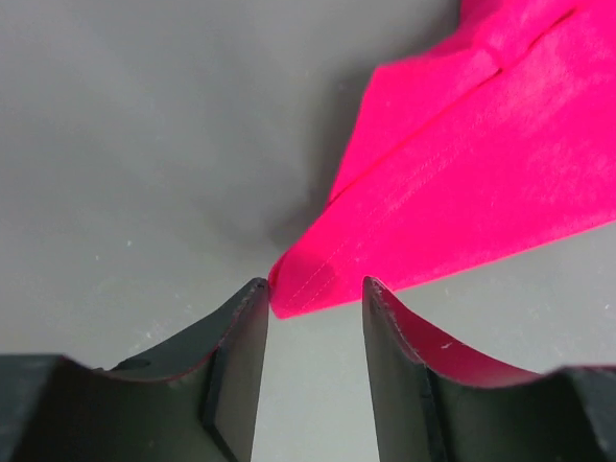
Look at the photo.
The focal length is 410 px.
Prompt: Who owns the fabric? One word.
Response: Unknown

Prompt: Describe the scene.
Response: A bright pink cloth lies on a plain grey surface, stretching from the upper right to a corner near the middle, with a fold along its upper edge. Two dark gripper fingers reach in from the bottom of the view, their tips open around the cloth's corner.

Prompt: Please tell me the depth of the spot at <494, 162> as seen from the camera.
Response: Its depth is about 6.7 inches.

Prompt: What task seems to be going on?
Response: The gripper seems to be about to grasp the corner of a piece of cloth, perhaps to move or fold it.

